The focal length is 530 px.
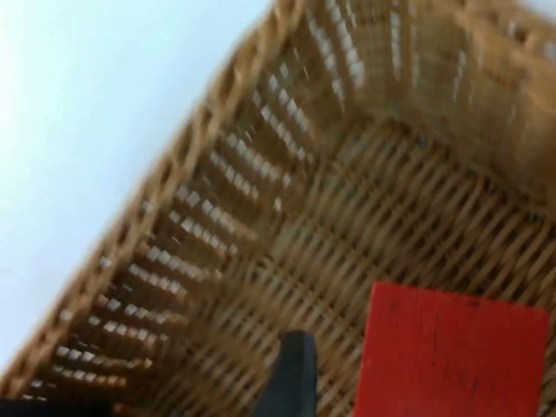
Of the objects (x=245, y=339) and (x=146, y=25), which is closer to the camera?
(x=245, y=339)

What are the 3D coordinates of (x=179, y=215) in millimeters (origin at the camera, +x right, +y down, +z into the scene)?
(-35, -3, 190)

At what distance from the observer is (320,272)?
0.708ft

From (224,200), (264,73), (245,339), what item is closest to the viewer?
(264,73)

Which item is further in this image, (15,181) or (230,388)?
(15,181)

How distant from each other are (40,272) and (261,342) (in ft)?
0.421

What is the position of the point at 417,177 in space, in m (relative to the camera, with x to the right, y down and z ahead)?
(0.055, -0.018, 0.209)

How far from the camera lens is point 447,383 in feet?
0.488

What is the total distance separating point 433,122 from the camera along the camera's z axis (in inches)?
8.03

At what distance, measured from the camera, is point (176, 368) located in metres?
0.228

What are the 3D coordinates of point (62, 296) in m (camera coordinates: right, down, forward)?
(-0.077, 0.026, 0.191)

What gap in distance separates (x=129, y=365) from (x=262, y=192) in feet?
0.293

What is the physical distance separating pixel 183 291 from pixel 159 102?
0.104 metres

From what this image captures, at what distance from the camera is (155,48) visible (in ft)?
0.887

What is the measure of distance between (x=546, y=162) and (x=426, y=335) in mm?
76

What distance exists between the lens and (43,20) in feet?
0.971

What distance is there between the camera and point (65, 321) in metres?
0.188

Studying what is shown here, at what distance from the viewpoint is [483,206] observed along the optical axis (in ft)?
0.658

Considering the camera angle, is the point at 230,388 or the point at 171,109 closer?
the point at 230,388

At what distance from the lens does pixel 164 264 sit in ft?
0.653

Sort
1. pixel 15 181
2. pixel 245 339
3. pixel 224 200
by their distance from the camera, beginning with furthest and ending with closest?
pixel 15 181, pixel 245 339, pixel 224 200

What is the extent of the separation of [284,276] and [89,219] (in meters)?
0.111
